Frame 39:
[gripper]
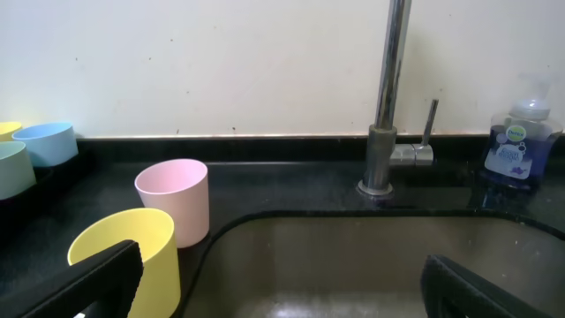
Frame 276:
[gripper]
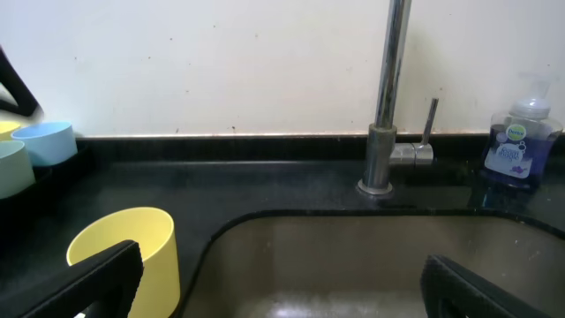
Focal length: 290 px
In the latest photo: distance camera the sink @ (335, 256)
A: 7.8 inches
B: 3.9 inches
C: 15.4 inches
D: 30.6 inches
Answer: C
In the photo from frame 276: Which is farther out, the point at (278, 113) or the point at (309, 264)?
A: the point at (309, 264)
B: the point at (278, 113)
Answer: B
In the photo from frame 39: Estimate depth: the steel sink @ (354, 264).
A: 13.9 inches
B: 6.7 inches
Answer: A
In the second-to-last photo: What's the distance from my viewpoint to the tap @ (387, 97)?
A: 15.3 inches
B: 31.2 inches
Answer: A
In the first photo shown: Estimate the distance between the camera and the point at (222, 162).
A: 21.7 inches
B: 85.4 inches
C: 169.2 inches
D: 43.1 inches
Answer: A
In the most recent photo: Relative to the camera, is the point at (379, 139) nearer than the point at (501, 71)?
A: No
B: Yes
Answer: B
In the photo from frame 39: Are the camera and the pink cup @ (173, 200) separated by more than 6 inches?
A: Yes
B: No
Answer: A
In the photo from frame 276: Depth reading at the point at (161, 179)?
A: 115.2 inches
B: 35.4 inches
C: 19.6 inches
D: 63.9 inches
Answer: C
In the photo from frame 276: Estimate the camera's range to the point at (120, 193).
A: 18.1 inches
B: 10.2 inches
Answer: A
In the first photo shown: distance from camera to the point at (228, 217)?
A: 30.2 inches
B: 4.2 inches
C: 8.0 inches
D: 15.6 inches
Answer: D
